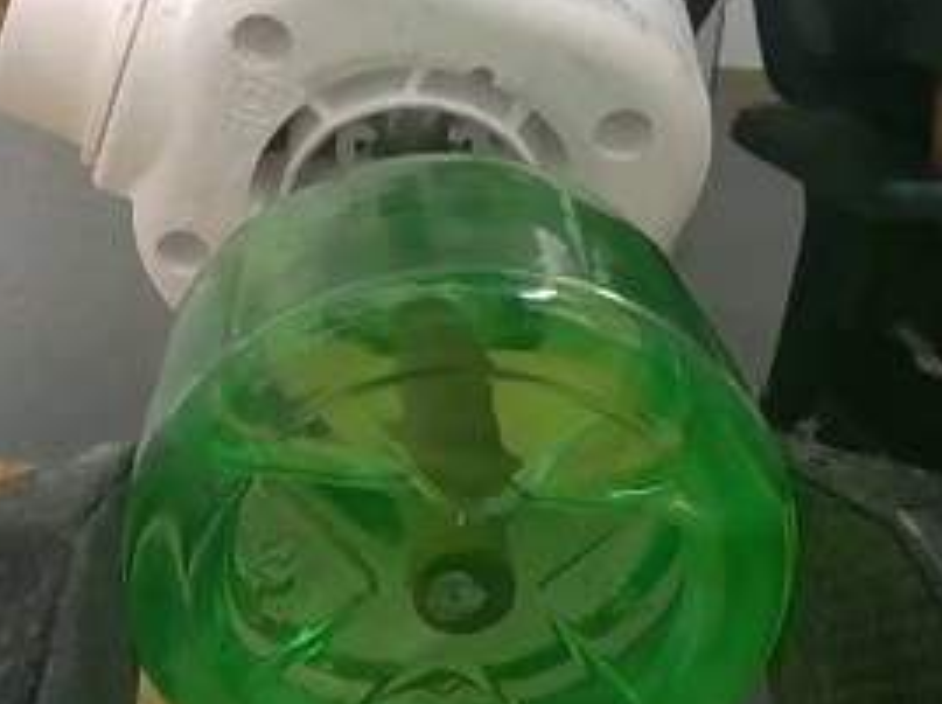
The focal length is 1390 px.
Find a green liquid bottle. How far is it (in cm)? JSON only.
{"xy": [460, 527], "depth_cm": 9.0}
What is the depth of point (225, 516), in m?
0.089
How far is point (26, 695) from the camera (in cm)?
6.6
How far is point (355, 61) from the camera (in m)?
0.118
